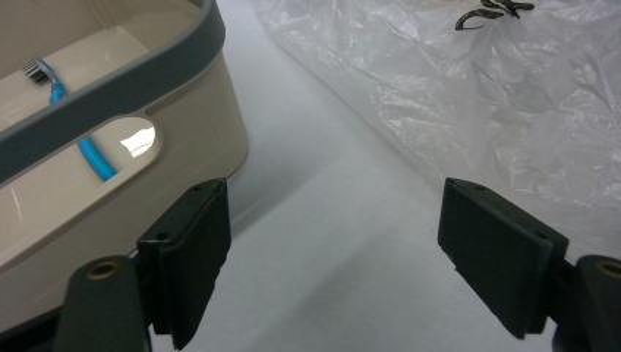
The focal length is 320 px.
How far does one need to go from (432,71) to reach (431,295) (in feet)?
0.496

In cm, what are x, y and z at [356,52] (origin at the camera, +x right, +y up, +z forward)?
(3.5, 9.4, 24.0)

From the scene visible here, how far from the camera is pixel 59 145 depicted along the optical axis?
0.349 ft

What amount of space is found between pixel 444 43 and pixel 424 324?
0.643 feet

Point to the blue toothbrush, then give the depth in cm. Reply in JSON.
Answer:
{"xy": [94, 156], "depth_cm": 18.8}

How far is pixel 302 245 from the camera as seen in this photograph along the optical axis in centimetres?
16.1

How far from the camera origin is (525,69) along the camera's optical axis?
20.9 cm

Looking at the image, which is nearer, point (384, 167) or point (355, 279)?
point (355, 279)

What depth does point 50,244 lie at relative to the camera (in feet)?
0.419

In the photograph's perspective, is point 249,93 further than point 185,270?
Yes

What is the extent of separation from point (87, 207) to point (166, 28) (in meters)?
0.133

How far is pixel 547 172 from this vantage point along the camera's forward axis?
16.7 cm

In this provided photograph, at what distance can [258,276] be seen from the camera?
0.506 feet

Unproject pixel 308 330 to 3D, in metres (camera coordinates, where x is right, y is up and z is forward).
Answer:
(-0.001, -0.067, 0.138)

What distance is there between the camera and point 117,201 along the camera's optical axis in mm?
138

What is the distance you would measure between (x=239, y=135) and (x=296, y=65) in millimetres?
93

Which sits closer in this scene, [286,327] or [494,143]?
[286,327]

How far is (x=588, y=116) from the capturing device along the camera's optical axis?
0.601 feet
